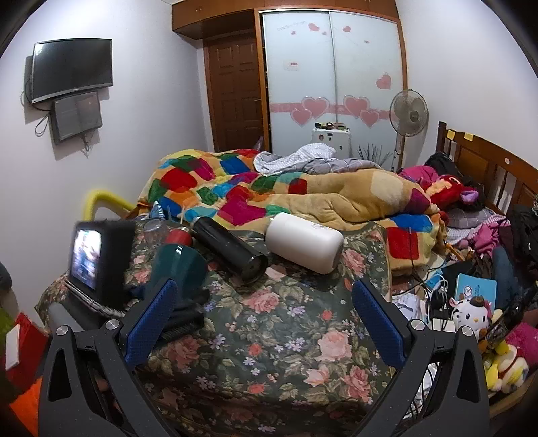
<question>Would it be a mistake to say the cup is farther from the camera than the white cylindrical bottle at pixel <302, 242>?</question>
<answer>yes</answer>
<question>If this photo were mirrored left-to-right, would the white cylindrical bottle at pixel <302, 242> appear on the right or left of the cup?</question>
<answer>left</answer>
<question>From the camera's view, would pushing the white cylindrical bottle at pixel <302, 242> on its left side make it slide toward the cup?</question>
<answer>no</answer>
